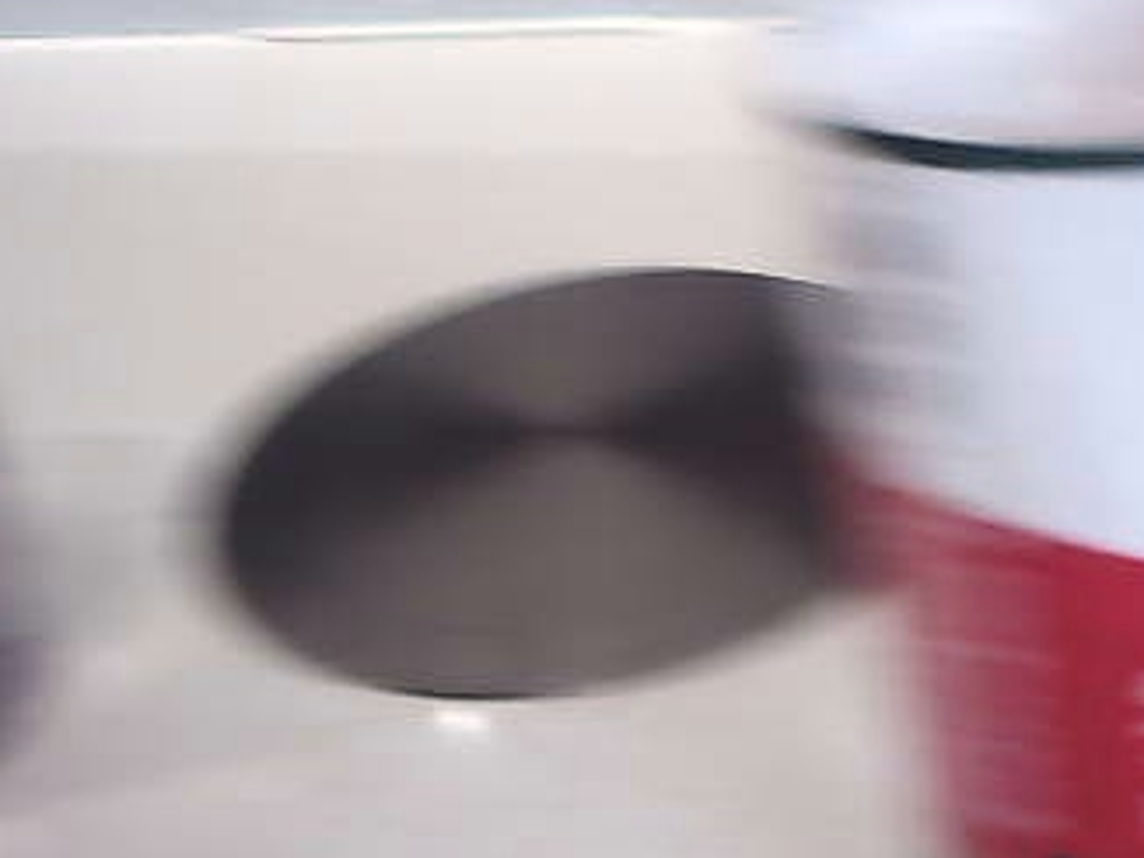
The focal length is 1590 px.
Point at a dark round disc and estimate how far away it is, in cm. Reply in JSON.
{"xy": [554, 495], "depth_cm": 33.6}
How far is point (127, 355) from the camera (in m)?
0.435
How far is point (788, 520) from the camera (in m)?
0.315
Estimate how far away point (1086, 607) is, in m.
0.148
